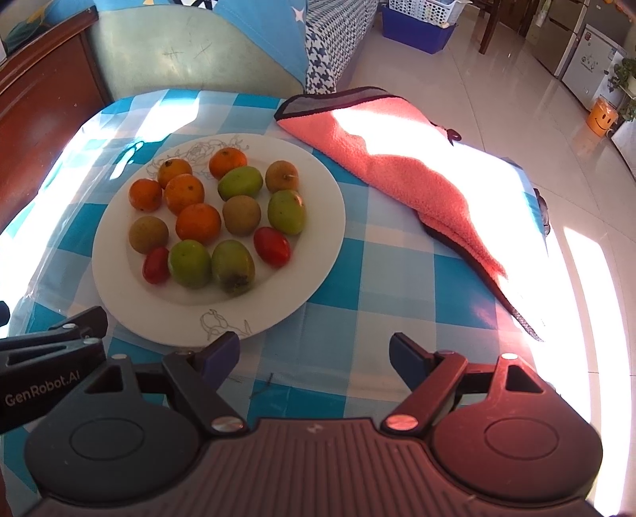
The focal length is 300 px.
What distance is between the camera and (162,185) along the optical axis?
0.714 ft

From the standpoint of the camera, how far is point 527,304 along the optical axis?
0.625 ft

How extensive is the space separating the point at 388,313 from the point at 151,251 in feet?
0.562

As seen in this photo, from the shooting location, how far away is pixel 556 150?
955 millimetres

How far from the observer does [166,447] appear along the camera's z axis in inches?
1.77

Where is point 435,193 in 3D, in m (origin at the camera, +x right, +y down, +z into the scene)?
(0.096, -0.059, 0.216)

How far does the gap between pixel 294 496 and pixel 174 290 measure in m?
0.178

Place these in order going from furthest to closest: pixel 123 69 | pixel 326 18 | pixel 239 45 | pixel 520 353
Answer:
pixel 326 18, pixel 123 69, pixel 239 45, pixel 520 353

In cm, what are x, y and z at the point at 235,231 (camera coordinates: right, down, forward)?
(-5.5, -2.5, 20.2)

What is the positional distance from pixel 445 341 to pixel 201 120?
0.336 meters

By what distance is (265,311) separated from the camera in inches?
6.90

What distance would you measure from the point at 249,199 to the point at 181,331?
0.101m

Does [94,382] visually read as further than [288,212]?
No

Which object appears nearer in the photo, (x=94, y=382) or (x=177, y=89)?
(x=94, y=382)

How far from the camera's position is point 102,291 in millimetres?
173

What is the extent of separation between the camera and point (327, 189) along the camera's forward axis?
0.227m

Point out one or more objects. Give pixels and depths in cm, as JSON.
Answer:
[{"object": "fleecy coral-pink towel", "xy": [398, 167], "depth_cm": 23.9}, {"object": "glossy blue-and-white checked tablecloth", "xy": [382, 278], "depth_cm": 20.8}, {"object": "round white plate", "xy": [318, 223], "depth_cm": 21.2}]

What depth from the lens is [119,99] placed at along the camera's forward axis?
341mm
